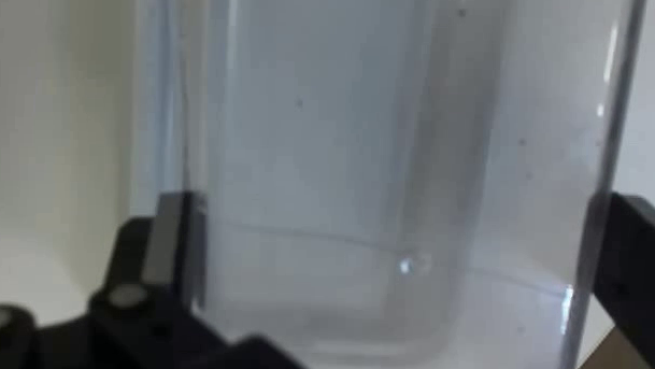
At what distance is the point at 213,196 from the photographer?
21.1 cm

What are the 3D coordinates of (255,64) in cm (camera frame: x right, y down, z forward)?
(-1.9, -3.1, 20.2)

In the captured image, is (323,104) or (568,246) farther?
(568,246)

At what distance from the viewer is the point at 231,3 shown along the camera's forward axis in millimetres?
195

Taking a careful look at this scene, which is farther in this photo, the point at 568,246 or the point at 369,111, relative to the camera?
the point at 568,246

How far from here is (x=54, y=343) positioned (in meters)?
0.112

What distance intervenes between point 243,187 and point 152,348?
0.108m

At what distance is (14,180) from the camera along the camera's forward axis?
0.741 feet

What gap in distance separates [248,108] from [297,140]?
0.016 metres

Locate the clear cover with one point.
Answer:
(413,74)

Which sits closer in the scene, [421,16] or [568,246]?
[421,16]

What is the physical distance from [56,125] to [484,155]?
0.121 m

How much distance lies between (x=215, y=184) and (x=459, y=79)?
7.1 cm

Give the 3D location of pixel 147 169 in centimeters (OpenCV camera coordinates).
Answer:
(-5.1, -0.4, 22.0)

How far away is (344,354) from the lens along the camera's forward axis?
228 mm

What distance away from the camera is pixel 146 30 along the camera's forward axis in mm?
202

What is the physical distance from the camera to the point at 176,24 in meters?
0.200

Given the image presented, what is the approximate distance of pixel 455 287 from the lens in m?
0.230
